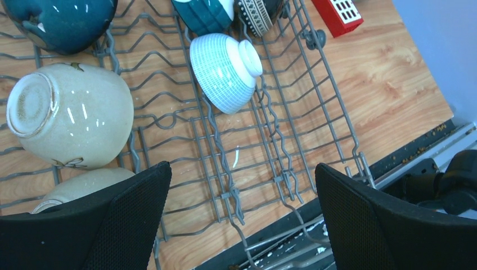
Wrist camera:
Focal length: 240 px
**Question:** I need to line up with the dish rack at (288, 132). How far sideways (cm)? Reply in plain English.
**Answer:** Estimate: 7.3 centimetres to the right.

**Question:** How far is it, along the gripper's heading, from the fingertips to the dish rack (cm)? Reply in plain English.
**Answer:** That'd be 18.4 centimetres.

